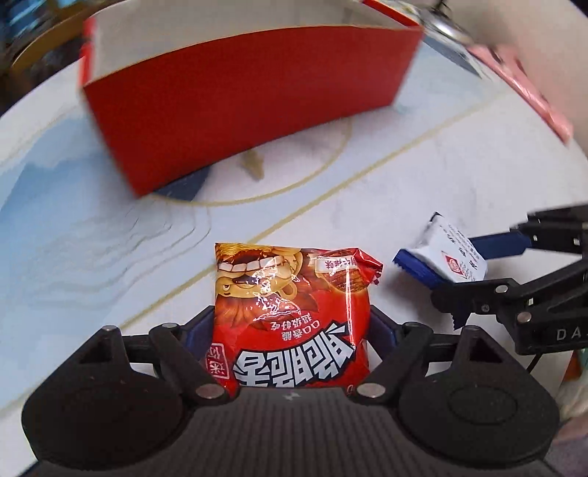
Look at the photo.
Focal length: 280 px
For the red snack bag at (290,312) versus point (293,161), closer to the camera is the red snack bag at (290,312).
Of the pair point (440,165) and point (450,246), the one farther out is point (440,165).
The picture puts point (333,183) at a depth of 20.8 cm.
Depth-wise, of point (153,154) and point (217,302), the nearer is point (217,302).
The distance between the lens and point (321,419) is 5.0 cm.
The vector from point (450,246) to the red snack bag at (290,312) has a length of 10.9 cm.
